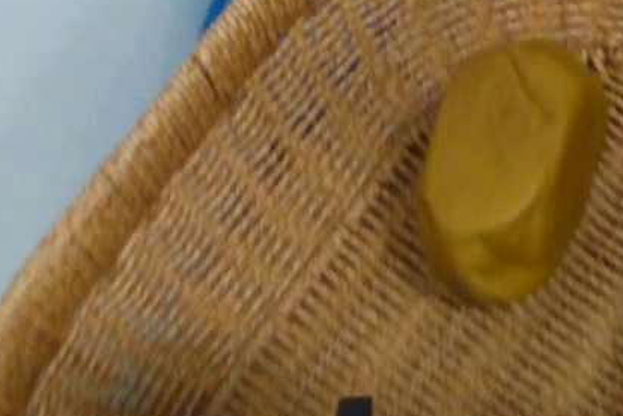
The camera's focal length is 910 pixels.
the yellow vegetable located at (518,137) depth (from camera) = 28.5 cm
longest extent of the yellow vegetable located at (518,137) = 8.6 cm
